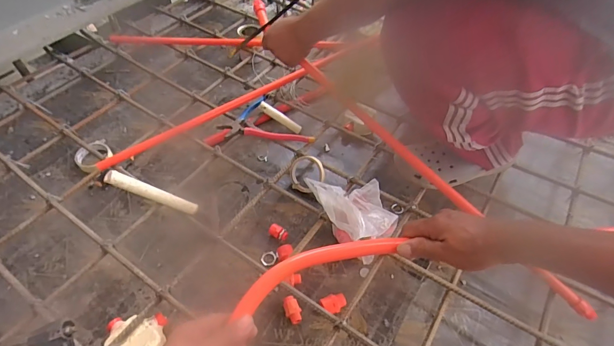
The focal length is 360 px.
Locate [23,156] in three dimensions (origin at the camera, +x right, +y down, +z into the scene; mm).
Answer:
(-751, -45, 955)

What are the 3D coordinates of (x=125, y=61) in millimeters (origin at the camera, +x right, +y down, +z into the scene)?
(-585, -360, 1163)

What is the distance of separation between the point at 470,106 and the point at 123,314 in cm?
75.0

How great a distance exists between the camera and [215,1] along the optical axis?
56.07 inches

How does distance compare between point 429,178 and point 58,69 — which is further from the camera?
point 58,69

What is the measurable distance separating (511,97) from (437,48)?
13.9 centimetres

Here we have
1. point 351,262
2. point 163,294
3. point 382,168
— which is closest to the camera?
point 163,294

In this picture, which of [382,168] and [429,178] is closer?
[429,178]

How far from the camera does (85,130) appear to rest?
3.310 feet

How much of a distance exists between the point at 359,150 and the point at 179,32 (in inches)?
32.71

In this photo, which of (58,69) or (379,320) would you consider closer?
(379,320)

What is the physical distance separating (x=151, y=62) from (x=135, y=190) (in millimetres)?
703

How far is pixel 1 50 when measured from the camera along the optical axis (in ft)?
3.378

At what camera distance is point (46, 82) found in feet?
3.790

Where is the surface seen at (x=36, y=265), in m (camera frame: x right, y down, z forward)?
(-0.581, 0.200, 0.774)

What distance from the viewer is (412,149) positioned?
0.860 m

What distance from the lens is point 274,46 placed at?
75.2 centimetres

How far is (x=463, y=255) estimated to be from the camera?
0.417m

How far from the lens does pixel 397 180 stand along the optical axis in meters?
0.931

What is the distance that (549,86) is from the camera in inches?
21.87

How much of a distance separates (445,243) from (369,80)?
0.676 m

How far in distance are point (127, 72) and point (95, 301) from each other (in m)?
0.780

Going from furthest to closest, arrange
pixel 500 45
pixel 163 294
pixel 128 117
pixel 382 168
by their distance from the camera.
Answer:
pixel 128 117, pixel 382 168, pixel 163 294, pixel 500 45
